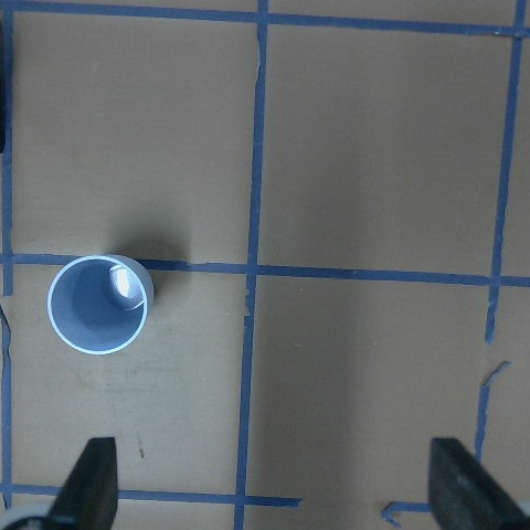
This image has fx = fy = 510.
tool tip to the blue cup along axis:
339 millimeters
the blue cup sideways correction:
141 millimeters left
